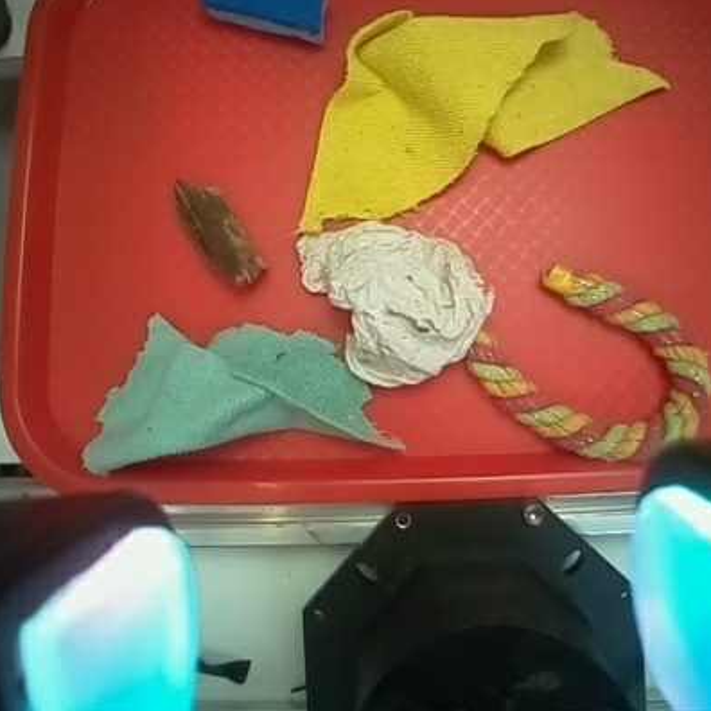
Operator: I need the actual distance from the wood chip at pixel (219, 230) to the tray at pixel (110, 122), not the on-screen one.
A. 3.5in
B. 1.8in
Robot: A.
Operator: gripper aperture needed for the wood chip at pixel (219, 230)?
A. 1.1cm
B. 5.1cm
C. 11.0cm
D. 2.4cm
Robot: D.
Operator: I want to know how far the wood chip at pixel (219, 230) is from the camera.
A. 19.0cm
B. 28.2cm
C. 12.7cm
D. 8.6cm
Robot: B.
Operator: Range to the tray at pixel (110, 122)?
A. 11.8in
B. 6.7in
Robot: A.
